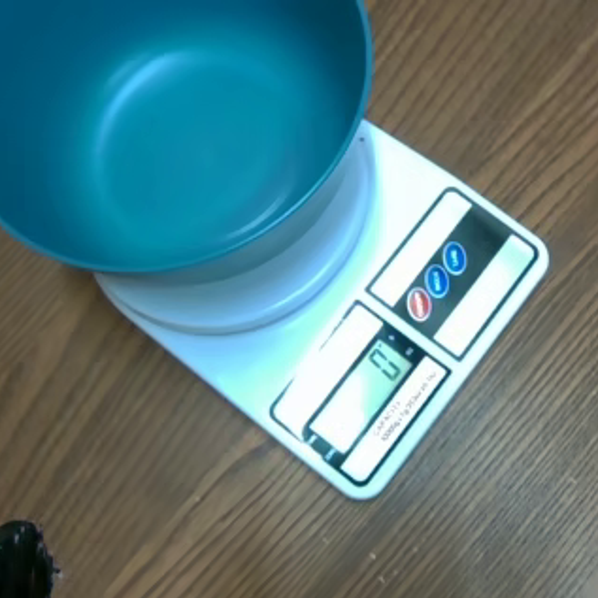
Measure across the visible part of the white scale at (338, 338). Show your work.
Real span ≈ 15.0 cm
Opposite edges: (227, 399), (423, 157)
Apparent span = sqrt((423 - 227)^2 + (399 - 157)^2) = 311 px
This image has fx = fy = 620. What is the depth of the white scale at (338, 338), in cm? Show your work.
Distance from the camera = focal length * real span / apparent span = 620 * 15.0 / 311 = 29.9 cm
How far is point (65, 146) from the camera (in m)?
0.280
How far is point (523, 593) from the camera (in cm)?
27.0
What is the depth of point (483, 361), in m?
0.297
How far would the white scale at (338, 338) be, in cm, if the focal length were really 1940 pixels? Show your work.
Distance from the camera = focal length * real span / apparent span = 1940 * 15.0 / 311 = 93.6 cm
